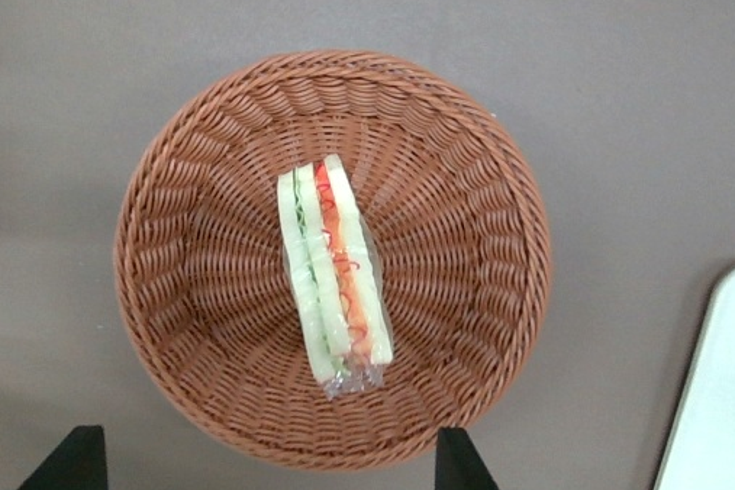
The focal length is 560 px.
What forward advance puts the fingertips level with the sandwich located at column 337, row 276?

7.0 in

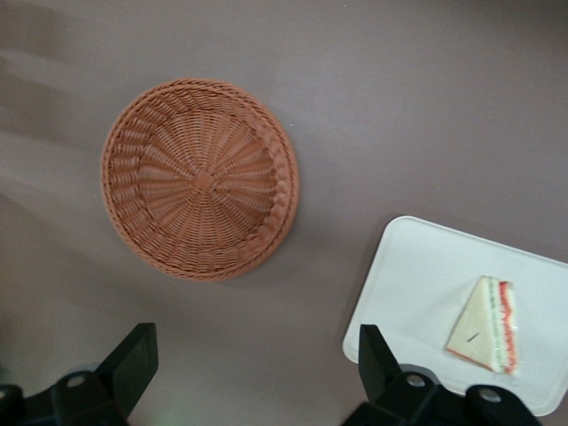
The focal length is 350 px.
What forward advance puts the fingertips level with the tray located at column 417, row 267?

14.9 in

